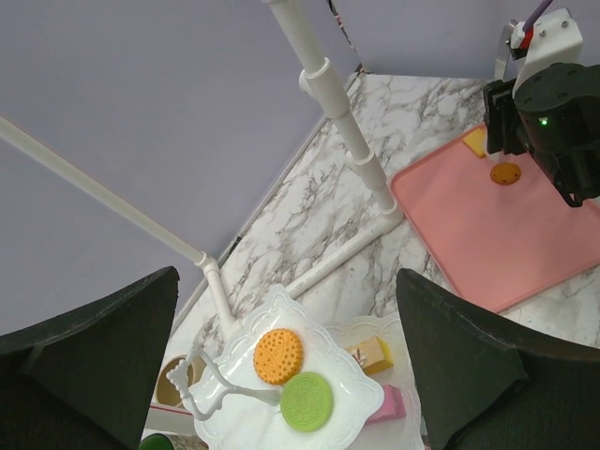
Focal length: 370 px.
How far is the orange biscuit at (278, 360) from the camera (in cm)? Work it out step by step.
Actual size ~ 4.8 cm
Edges: (278, 328), (278, 384)
Apparent size = 384 - 328 = 56 px
Depth = focal length * actual size / apparent size = 370 * 4.8 / 56 = 31.7 cm
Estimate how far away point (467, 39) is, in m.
0.711
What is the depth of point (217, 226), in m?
0.806
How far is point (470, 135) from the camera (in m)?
0.649
